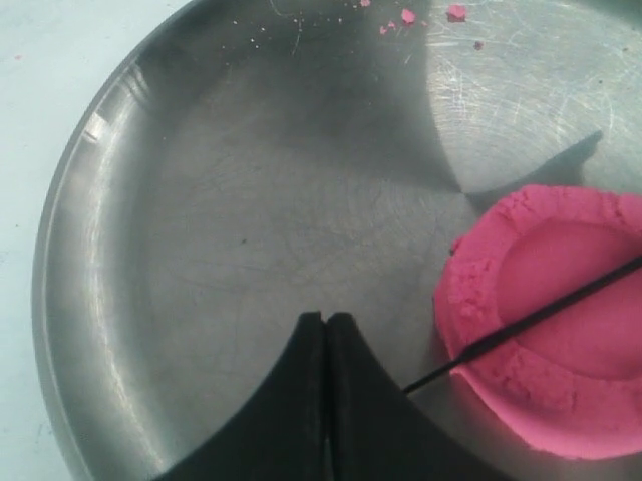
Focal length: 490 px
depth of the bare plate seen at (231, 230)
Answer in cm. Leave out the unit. 16.3
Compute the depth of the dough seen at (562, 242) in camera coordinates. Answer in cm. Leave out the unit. 13.3
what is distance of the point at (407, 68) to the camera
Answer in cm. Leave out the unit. 19.2
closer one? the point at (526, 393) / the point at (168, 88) point at (526, 393)
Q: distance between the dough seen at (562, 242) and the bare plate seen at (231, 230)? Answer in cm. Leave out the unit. 9.9
